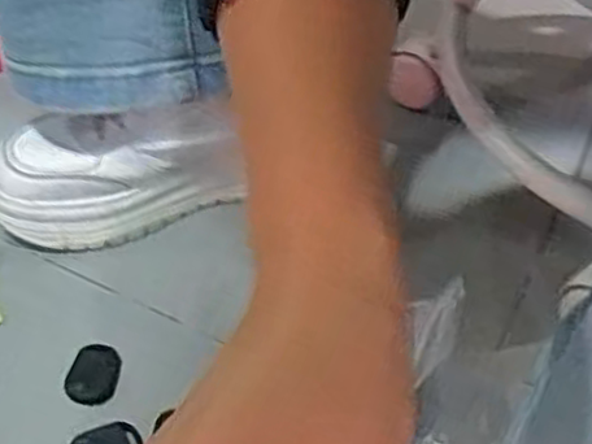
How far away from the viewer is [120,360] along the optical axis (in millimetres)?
512

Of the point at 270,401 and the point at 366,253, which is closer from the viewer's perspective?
the point at 270,401

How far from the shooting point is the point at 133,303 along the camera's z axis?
541 mm

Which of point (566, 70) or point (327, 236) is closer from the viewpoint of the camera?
point (327, 236)

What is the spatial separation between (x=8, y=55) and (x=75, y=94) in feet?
0.165

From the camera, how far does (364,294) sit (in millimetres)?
234

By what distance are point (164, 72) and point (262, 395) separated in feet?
1.025

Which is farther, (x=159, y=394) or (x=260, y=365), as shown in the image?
(x=159, y=394)

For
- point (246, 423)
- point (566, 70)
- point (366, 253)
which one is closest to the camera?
point (246, 423)

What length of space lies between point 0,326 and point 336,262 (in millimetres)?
353

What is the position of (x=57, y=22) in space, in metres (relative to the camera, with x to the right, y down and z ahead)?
(-0.132, -0.111, 0.473)

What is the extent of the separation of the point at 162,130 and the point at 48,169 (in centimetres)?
7.8

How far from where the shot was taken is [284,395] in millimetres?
216

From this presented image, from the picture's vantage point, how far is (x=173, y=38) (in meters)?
0.492

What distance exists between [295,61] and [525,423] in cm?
17.7

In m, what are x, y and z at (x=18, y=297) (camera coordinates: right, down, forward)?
(-0.176, 0.048, 0.541)

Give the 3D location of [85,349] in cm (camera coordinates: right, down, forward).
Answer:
(-12.7, 7.7, 51.5)

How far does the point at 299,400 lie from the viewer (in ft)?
0.710

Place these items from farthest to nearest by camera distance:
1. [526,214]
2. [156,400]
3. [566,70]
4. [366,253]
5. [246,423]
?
1. [566,70]
2. [526,214]
3. [156,400]
4. [366,253]
5. [246,423]

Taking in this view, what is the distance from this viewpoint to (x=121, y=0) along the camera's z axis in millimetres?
469

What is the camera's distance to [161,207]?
571 mm

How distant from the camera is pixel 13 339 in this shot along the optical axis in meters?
0.523

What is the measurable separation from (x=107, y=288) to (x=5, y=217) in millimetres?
81
